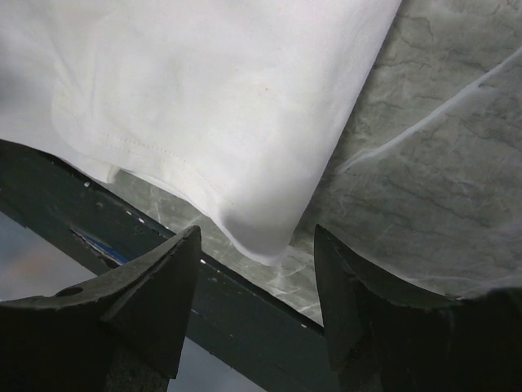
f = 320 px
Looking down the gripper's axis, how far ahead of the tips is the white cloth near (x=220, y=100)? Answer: 3.9 centimetres.
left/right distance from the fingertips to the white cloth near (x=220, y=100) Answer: Left: 1.5 centimetres.
